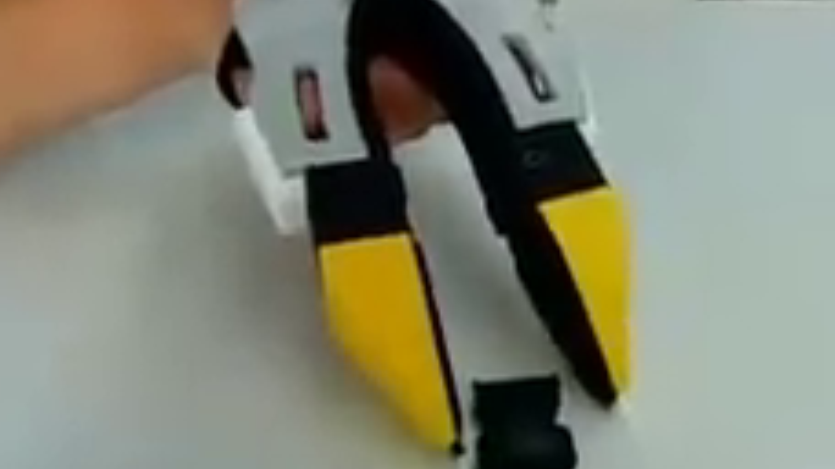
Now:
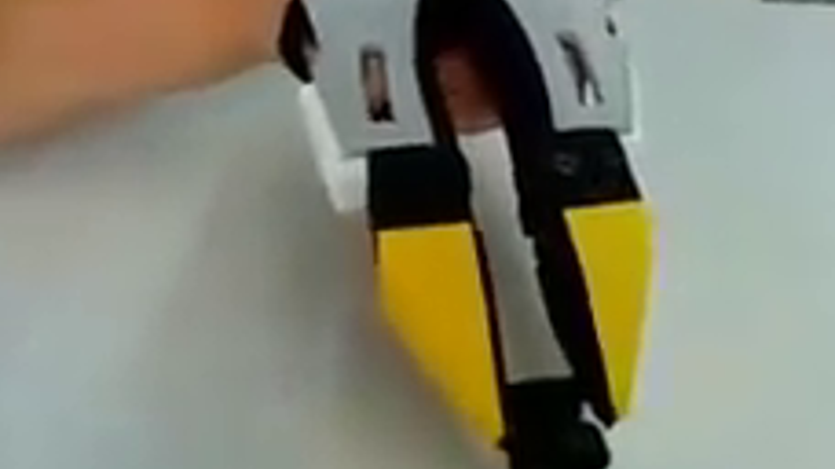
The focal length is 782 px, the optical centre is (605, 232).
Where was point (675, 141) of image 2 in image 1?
[630, 134]
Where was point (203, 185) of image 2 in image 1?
[148, 209]
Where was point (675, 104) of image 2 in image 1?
[619, 101]
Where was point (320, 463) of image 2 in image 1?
[281, 464]
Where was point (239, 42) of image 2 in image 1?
[178, 61]
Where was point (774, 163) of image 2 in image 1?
[724, 146]
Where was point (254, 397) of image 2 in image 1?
[209, 405]
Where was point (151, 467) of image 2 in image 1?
out of view
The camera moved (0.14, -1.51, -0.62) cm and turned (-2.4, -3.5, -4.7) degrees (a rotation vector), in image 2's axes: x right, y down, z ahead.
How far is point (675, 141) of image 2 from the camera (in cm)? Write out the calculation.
In image 1: (630, 134)
Lens distortion: small
Corrected for the turn = (630, 134) rotated by (2.4, 3.5, 4.7) degrees = (688, 104)
Shift in y = 104 - 141 = -37 px
Pixels from centre = 104 - 232 = -128 px
Depth = (focal length * move down - pixels from centre * move ahead) / shift = (782 * (-1.51) - (-128) * (-0.62)) / (-37) = (-1180.82 - 79.36) / (-37) = -1260.18 / (-37) = 34.1 cm
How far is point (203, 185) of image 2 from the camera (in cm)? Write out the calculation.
In image 1: (148, 209)
Lens distortion: too large to triangulate
Estimated depth ~ 28.9 cm
